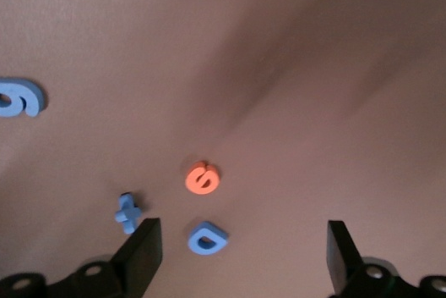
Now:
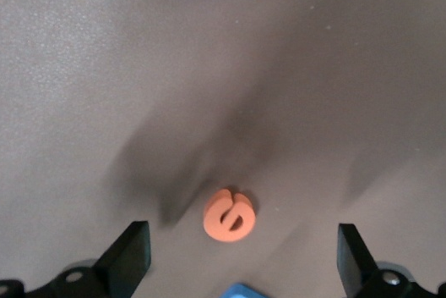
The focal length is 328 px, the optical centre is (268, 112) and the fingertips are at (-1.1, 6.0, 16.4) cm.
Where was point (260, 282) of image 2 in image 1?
[220, 221]
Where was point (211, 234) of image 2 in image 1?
[189, 188]
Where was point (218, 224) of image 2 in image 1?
[194, 182]
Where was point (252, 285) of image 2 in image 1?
[215, 223]
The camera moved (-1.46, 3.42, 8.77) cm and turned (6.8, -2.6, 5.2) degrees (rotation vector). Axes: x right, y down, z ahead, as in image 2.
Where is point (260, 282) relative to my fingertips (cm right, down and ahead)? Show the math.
Match in image 1: (220, 221)
Lens distortion: small
Without the rotation = (220, 221) rotated by (-6.8, 2.6, -5.2) degrees = (245, 269)
Parallax in x = 245 - 260 = -15 px
Pixels from centre = 245 - 268 = -23 px
Depth = (focal length * move right - pixels from centre * move ahead) / parallax = (328 * (-1.46) - (-23) * 8.77) / (-15) = (-478.88 - (-201.71)) / (-15) = -277.17 / (-15) = 18.5 cm
Right of the camera = (x - centre x) * depth / focal length = (260 - 268) * 18.5 / 328 = -0.5 cm
Down from the camera = (y - centre y) * depth / focal length = (282 - 112) * 18.5 / 328 = 9.6 cm
Offset = (right, down, depth) - fingertips = (-0.5, 9.6, 18.5) - (-1.1, 6.0, 16.4) = (0.6, 3.6, 2.1) cm
If I closed now, would that point be between the fingertips? no
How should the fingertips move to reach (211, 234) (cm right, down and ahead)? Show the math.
Match in image 1: (189, 188)
Lens distortion: small
Without the rotation = (189, 188) rotated by (-6.8, 2.6, -5.2) degrees = (211, 236)
Parallax in y = 236 - 234 = 2 px, too small to triangulate
Depth ~ 16.4 cm
Right of the camera = (x - centre x) * depth / focal length = (211 - 268) * 16.4 / 328 = -2.8 cm
Down from the camera = (y - centre y) * depth / focal length = (234 - 112) * 16.4 / 328 = 6.1 cm
Offset = (right, down, depth) - fingertips = (-2.8, 6.1, 16.4) - (-1.1, 6.0, 16.4) = (-1.7, 0.1, 0.0) cm
If I closed now, would that point be between the fingertips? yes
